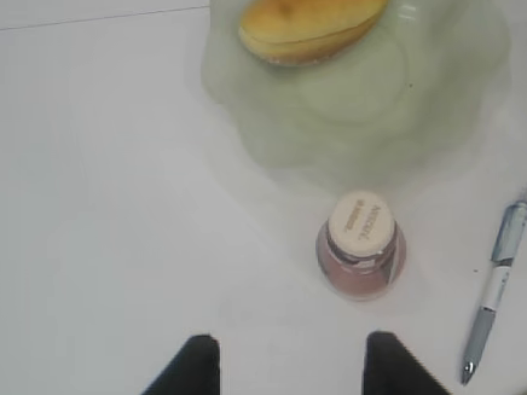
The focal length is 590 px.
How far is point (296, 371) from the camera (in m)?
0.436
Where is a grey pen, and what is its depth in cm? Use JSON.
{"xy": [516, 215], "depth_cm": 42.9}
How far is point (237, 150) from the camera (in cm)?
47.9
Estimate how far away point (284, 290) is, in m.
0.450
